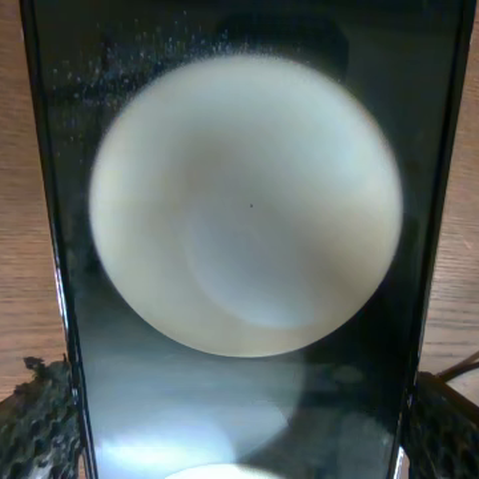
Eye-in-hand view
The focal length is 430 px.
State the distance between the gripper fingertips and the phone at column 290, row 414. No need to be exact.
roughly 0.01 meters

